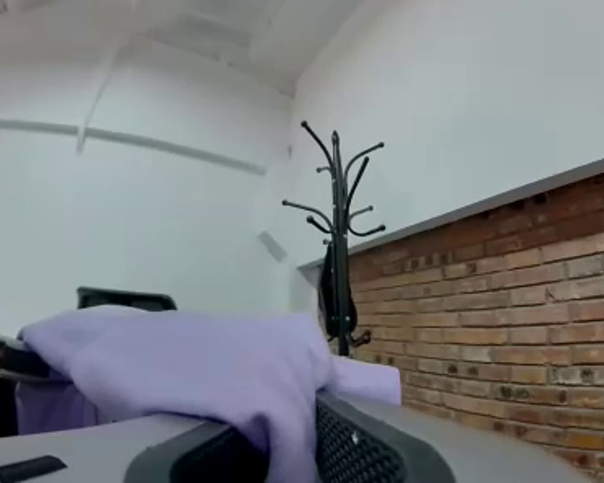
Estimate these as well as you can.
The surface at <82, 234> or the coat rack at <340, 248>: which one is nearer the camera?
The nearer one is the coat rack at <340, 248>.

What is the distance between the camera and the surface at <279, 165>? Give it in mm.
It's 1785mm away.

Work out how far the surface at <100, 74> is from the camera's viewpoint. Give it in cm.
Roughly 122.8cm.

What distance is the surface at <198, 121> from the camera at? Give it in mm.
It's about 1543mm away.

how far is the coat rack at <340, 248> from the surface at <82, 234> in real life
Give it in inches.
About 52.6in, straight-line.

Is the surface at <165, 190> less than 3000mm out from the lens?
yes

